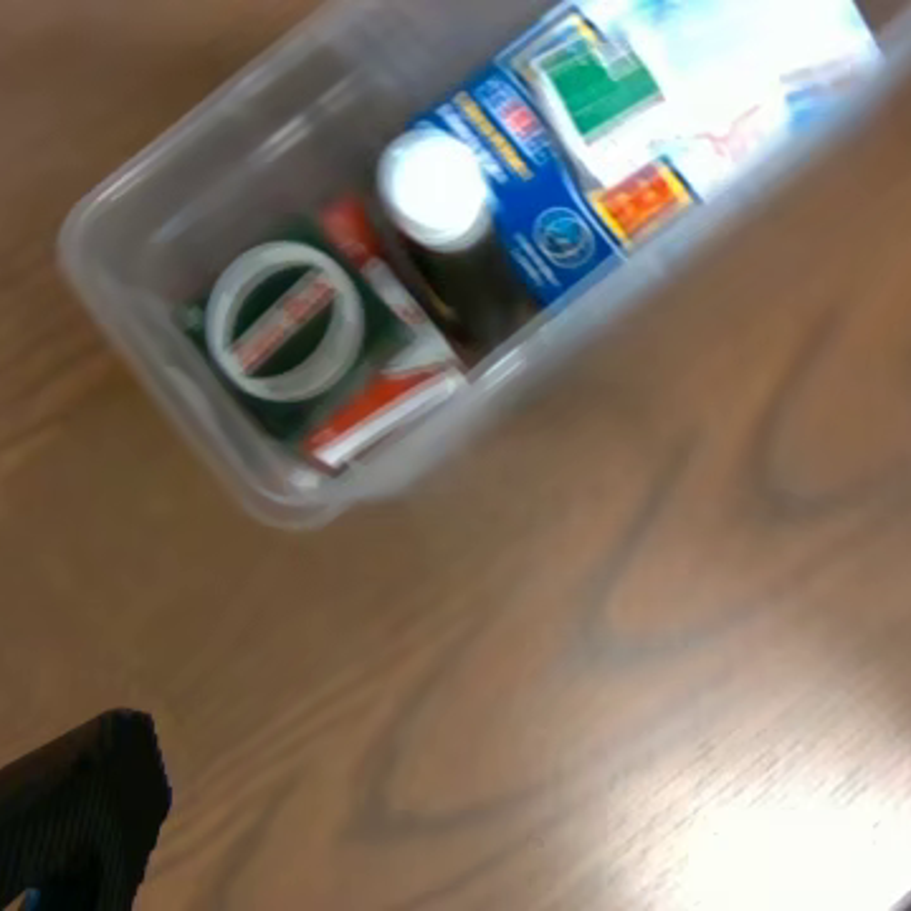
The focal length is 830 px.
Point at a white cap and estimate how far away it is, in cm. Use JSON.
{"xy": [433, 180], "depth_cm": 24.2}
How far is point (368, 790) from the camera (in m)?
0.337
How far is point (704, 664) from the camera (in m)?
0.336
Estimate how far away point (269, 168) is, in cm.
30.5
